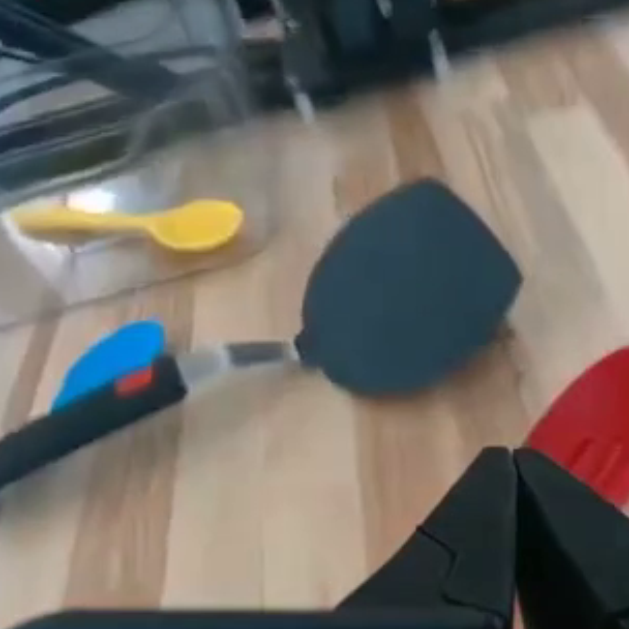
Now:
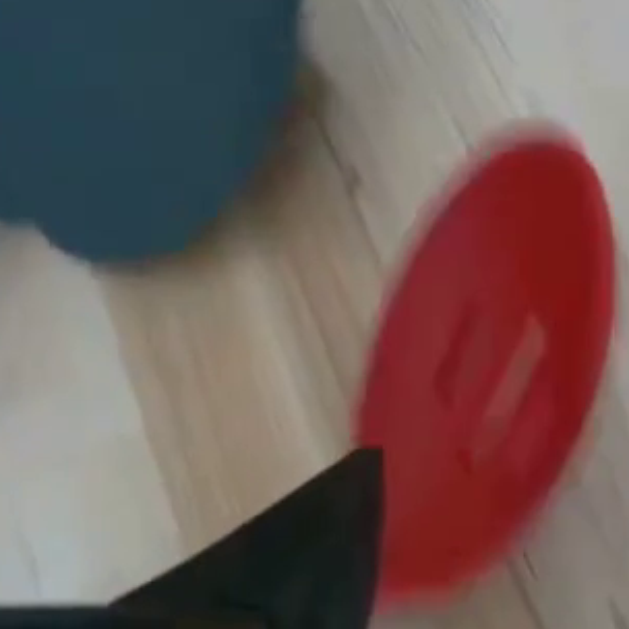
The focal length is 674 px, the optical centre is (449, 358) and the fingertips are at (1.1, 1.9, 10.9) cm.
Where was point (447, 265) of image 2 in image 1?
[576, 409]
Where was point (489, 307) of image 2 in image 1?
[595, 440]
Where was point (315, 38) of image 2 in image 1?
[511, 309]
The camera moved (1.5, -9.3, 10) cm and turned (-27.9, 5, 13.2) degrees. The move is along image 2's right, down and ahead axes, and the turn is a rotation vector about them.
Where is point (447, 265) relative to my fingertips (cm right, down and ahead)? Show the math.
Same point in image 1: (576, 409)
Lens distortion: small
With the camera's turn undone = (576, 409) rotated by (27.9, -5, -13.2) degrees = (493, 41)
Parallax in y = 41 - 265 = -224 px
Pixels from centre = 41 - 358 = -317 px
Depth = (focal length * move down - pixels from centre * move ahead) / parallax = (674 * (-9.3) - (-317) * 10) / (-224) = (-6268.2 - (-3170)) / (-224) = -3098.2 / (-224) = 13.8 cm
Right of the camera = (x - centre x) * depth / focal length = (447 - 449) * 13.8 / 674 = 0.0 cm
Down from the camera = (y - centre y) * depth / focal length = (265 - 358) * 13.8 / 674 = -1.9 cm
Offset = (right, down, depth) - fingertips = (0.0, -1.9, 13.8) - (1.1, 1.9, 10.9) = (-1.1, -3.8, 2.9) cm
Between the fingers? no
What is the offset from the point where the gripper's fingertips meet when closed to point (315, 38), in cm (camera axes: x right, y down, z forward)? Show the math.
Same point in image 1: (511, 309)
Lens distortion: small
With the camera's turn undone = (511, 309) rotated by (27.9, -5, -13.2) degrees = (399, -69)
Parallax in y = -69 - 38 = -107 px
Pixels from centre = -69 - 358 = -427 px
Depth = (focal length * move down - pixels from centre * move ahead) / parallax = (674 * (-9.3) - (-427) * 10) / (-107) = (-6268.2 - (-4270)) / (-107) = -1998.2 / (-107) = 18.7 cm
Right of the camera = (x - centre x) * depth / focal length = (315 - 449) * 18.7 / 674 = -3.7 cm
Down from the camera = (y - centre y) * depth / focal length = (38 - 358) * 18.7 / 674 = -8.9 cm
Offset = (right, down, depth) - fingertips = (-3.7, -8.9, 18.7) - (1.1, 1.9, 10.9) = (-4.8, -10.8, 7.8) cm
Between the fingers? no
